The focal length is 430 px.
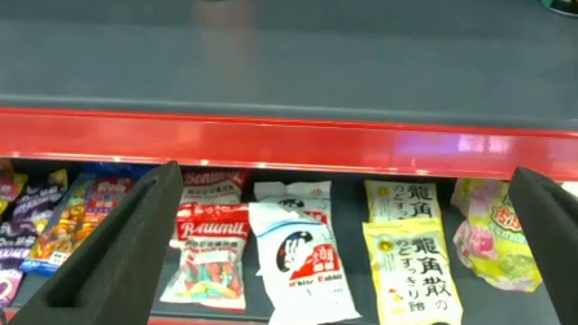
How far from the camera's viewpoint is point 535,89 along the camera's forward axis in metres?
0.33

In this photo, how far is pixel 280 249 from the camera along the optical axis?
59.5cm

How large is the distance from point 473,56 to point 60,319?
363 mm

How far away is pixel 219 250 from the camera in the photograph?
2.030ft

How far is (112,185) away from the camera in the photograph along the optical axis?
704 mm

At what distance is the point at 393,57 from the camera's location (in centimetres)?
36.0

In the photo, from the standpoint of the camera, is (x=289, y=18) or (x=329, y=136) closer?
(x=329, y=136)

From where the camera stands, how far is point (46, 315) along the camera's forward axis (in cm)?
7.9

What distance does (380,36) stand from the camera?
38.4 centimetres

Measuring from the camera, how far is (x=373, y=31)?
15.42 inches

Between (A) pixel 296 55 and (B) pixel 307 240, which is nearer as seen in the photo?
(A) pixel 296 55

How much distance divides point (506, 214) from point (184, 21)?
1.480ft

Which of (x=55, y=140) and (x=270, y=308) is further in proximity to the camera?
(x=270, y=308)

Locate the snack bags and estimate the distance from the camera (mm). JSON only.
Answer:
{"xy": [305, 262], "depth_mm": 584}

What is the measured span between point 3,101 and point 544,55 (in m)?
0.43

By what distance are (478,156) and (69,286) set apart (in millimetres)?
289

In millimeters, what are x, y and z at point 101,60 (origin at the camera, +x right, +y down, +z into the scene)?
(-152, -83, 369)

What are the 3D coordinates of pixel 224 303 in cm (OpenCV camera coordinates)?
(-8.6, 19.5, 58.0)
